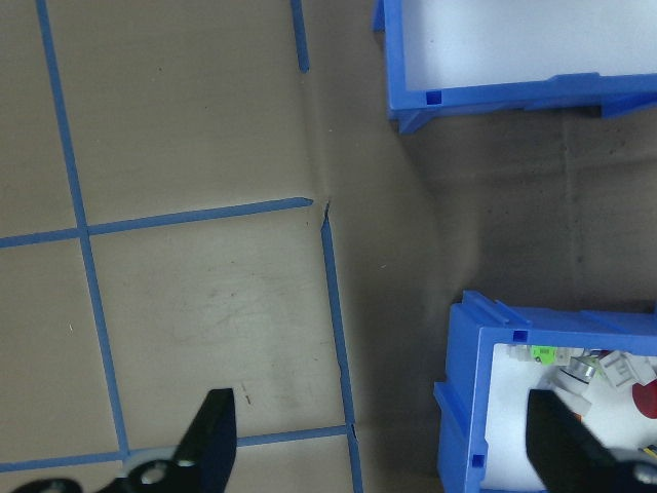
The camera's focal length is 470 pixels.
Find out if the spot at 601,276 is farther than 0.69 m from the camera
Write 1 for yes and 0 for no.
0
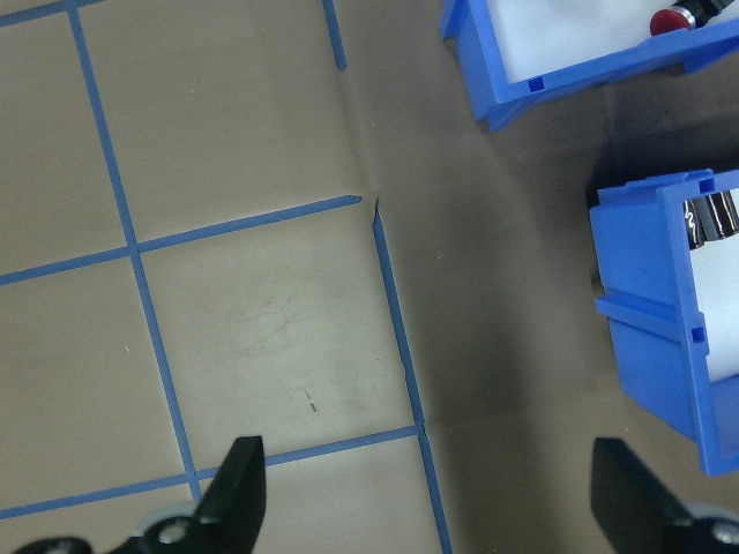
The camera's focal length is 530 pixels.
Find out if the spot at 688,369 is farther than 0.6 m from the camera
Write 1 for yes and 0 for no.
0
